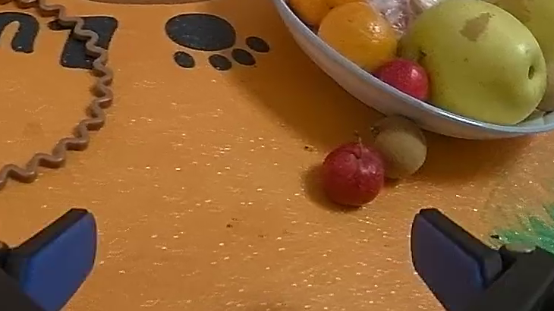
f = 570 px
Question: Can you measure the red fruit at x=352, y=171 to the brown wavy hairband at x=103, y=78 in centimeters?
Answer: 11.4 cm

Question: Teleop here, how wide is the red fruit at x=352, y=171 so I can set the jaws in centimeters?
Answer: 2.6 cm

